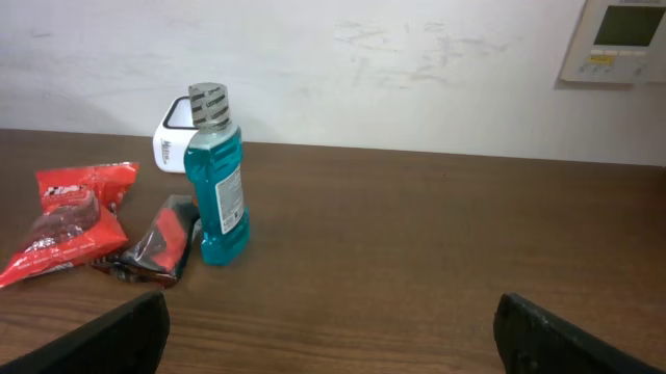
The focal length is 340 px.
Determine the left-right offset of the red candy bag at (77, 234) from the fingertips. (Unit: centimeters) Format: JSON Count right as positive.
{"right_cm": -24.6}

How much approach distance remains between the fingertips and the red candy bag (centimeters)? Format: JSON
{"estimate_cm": 20.1}

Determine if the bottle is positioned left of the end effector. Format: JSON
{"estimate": true}

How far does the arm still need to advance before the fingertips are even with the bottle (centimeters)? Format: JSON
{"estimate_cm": 20.0}

